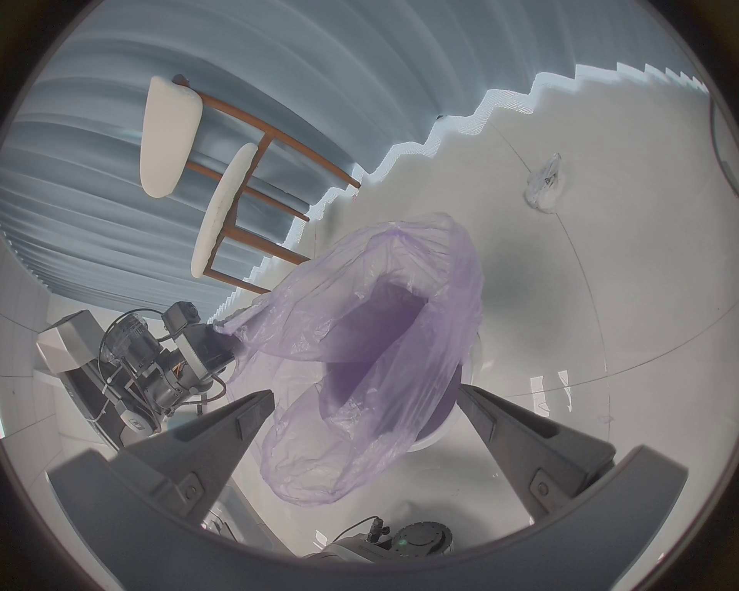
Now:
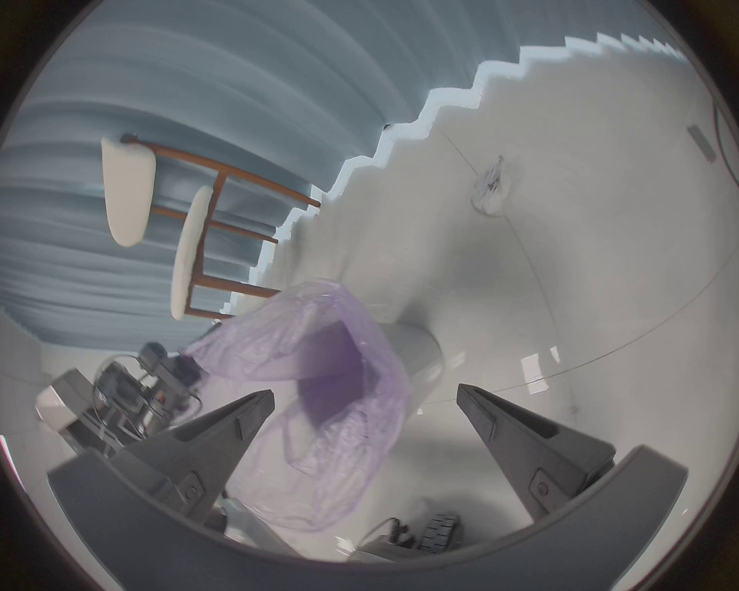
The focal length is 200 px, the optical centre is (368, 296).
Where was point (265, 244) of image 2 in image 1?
[295, 220]
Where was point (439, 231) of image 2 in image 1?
[489, 222]
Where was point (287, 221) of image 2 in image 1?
[323, 200]
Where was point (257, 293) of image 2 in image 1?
[291, 258]
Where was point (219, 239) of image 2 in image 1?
[250, 207]
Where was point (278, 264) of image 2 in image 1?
[305, 244]
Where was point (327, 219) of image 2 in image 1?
[365, 201]
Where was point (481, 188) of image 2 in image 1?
[536, 183]
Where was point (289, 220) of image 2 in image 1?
[325, 199]
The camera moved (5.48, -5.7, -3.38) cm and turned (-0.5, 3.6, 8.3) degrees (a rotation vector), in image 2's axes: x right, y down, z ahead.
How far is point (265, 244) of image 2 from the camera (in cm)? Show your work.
Match in image 1: (295, 220)
Lens distortion: too large to triangulate
Depth by eye ≈ 97.4 cm
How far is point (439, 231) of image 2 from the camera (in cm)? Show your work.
Match in image 1: (489, 222)
Lens distortion: too large to triangulate
Depth by eye ≈ 45.2 cm
